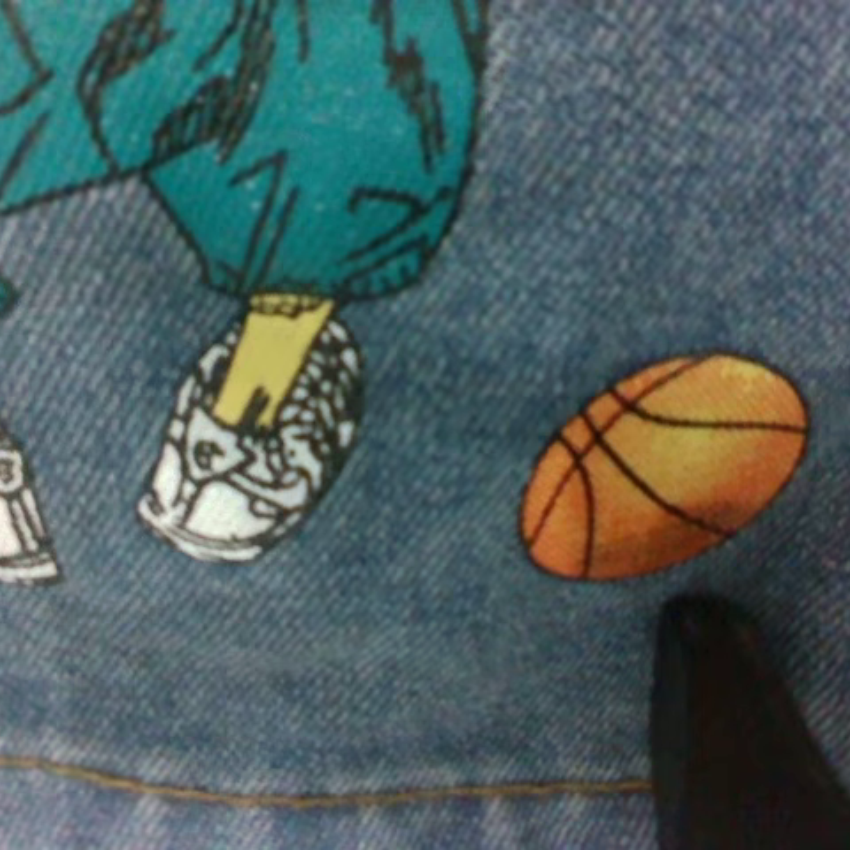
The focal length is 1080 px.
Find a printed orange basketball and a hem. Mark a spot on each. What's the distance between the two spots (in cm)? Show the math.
Printed orange basketball: pixel (663, 464), depth ~ 10.2 cm
Hem: pixel (239, 799), depth ~ 12.2 cm
Difference across the image ~ 5.7 cm
Depth difference = 12.2 - 10.2 = 2.0 cm
Total distance = sqrt(difference across the image**2 + depth difference**2) = sqrt(5.7**2 + 2.0**2) = 6.0 cm
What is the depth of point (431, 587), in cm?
10.8
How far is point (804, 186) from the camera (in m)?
0.089
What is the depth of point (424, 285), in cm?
9.1
